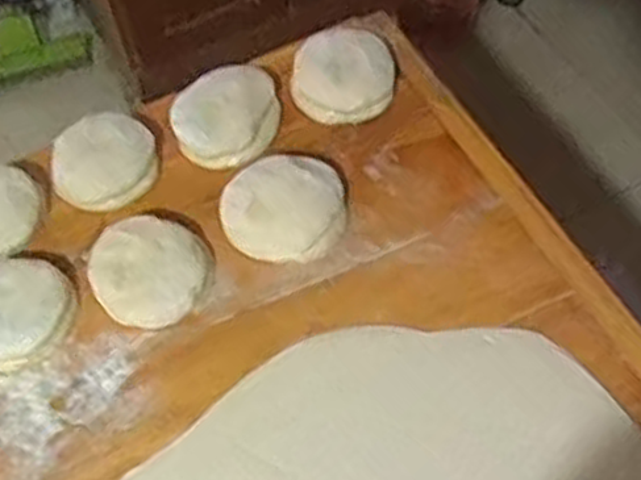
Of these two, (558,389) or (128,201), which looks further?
(128,201)

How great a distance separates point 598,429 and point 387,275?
0.210 m

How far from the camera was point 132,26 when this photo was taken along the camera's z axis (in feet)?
6.056

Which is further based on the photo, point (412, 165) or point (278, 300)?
point (412, 165)

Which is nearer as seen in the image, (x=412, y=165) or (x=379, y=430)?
(x=379, y=430)

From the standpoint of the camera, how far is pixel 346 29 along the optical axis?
35.16 inches

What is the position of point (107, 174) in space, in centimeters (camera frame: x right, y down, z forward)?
(-18.9, -5.8, 81.9)

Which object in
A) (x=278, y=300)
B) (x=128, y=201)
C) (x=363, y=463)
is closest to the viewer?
(x=363, y=463)

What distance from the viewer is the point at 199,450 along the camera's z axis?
69.1 centimetres

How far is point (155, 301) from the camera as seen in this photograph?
0.739 m

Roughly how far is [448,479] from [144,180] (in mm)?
380

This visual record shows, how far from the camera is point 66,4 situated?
223.8cm

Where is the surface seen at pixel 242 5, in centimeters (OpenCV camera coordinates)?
(-16.0, -47.9, 191.3)

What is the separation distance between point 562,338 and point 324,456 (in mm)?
215

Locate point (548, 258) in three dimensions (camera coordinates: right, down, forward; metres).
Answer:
(0.189, 0.016, 0.764)

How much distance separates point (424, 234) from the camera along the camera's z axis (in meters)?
0.770

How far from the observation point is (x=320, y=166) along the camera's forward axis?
2.652 ft

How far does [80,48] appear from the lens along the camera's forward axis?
2.126 meters

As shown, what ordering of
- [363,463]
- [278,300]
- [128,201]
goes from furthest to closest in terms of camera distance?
1. [128,201]
2. [278,300]
3. [363,463]

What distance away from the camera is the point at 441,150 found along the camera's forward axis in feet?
2.745

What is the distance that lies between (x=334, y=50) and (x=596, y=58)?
4.505ft

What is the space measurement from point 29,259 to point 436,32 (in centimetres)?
136.1

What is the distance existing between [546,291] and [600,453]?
0.493 feet
